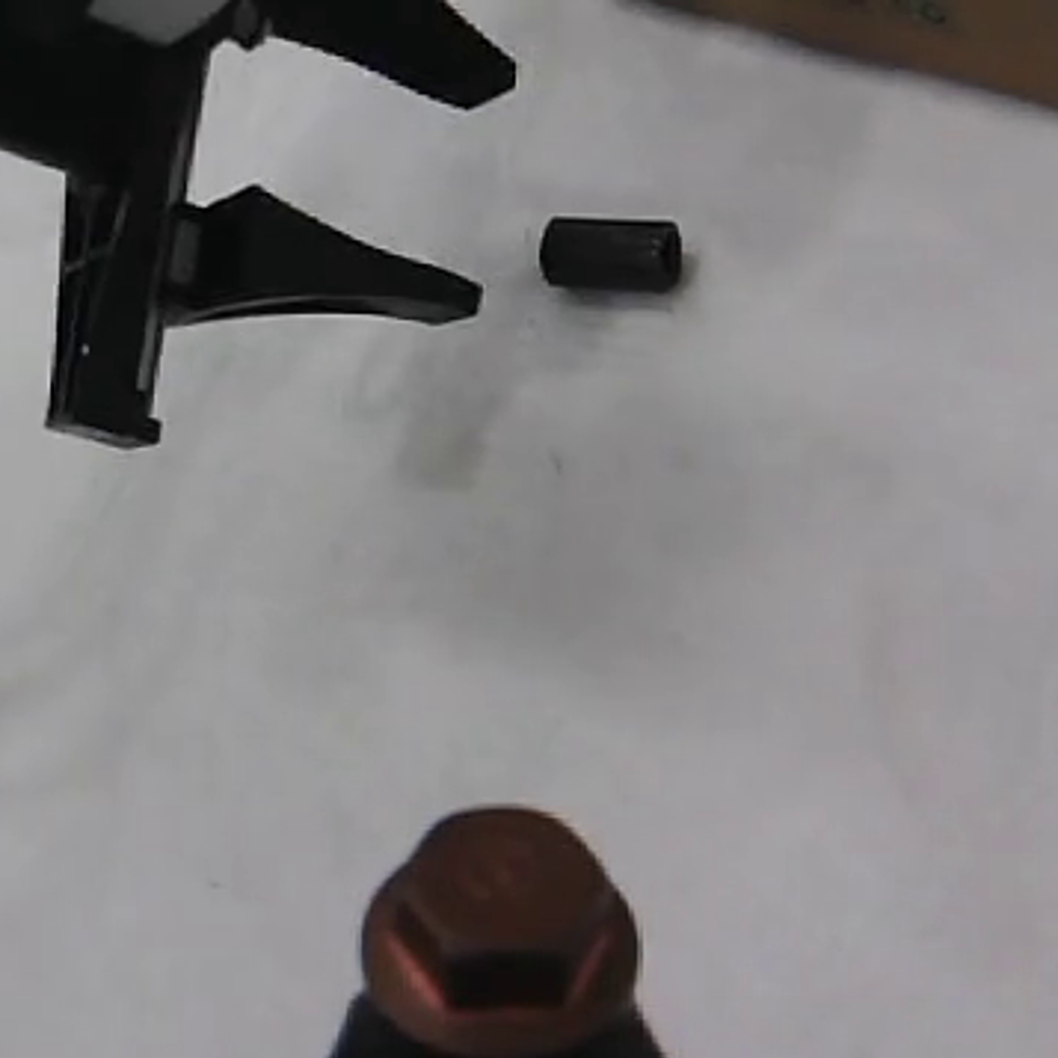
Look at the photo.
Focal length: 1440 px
Does the rust-brown bolt fit in 4 centimeters of space side to side?
Answer:
yes
